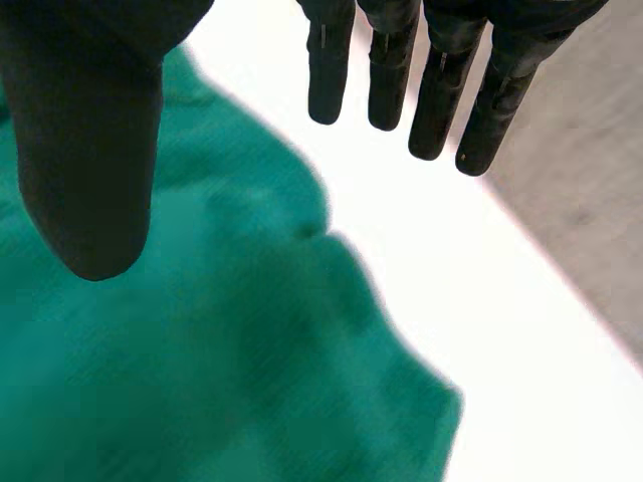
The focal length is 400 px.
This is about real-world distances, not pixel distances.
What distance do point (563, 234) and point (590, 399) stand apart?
0.807 ft

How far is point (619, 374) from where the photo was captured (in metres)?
0.516

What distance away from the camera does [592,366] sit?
500 mm

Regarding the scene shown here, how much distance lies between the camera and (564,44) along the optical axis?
1.844 feet

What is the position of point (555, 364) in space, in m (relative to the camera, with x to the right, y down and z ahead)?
(0.285, 0.152, 0.472)

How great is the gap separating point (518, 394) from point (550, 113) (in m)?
0.413

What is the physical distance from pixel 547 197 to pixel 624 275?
15.0 cm

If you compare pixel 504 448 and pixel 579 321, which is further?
pixel 579 321

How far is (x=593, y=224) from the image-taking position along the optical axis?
57.0 centimetres

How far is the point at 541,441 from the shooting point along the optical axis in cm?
39.9

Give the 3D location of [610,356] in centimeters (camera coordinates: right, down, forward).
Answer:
(39.5, 16.1, 52.9)

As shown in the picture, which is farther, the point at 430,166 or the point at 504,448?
the point at 430,166

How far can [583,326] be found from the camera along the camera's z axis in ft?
1.785

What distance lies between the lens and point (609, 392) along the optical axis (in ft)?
1.588

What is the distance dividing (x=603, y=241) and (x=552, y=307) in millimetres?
131

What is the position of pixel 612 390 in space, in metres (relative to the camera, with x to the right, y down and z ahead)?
(0.367, 0.190, 0.489)

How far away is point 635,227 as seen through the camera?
53.8 centimetres

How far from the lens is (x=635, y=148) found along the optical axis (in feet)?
1.723

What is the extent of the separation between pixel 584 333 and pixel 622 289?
0.309 feet

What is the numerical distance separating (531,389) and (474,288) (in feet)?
0.412
